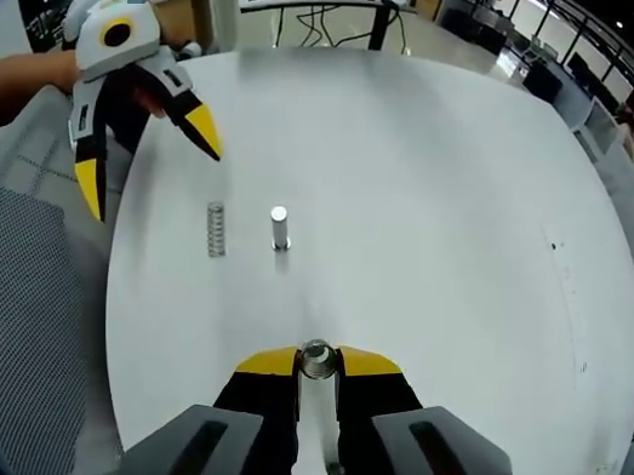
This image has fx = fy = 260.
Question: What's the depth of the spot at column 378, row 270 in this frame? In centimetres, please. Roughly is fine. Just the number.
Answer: 23

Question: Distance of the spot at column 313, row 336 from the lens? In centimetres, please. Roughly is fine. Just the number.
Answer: 20

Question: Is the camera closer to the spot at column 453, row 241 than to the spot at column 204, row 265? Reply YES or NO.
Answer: NO

